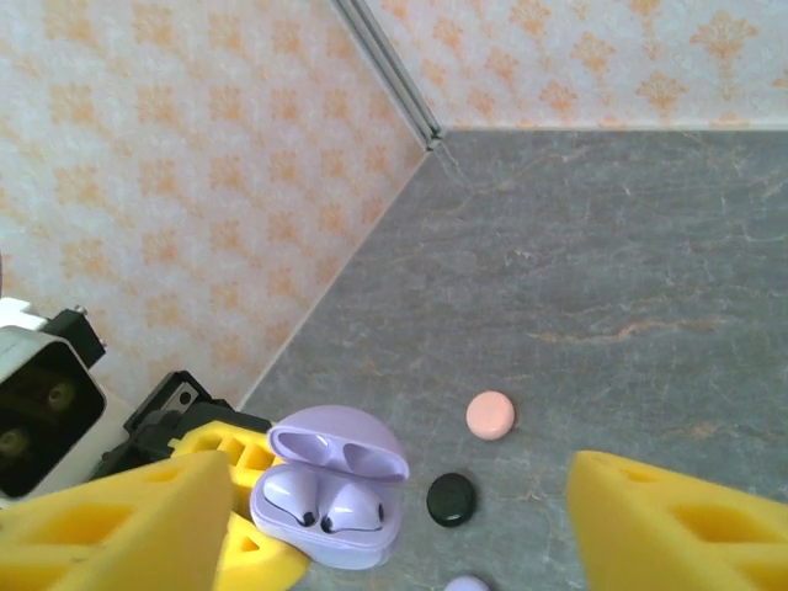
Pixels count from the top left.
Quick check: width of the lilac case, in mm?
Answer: 42 millimeters.
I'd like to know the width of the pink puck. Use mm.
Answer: 47 millimeters.
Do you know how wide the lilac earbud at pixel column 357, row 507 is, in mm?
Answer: 15 millimeters.
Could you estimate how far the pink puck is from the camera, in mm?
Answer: 480 millimeters.
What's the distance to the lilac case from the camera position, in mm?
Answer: 152 millimeters.
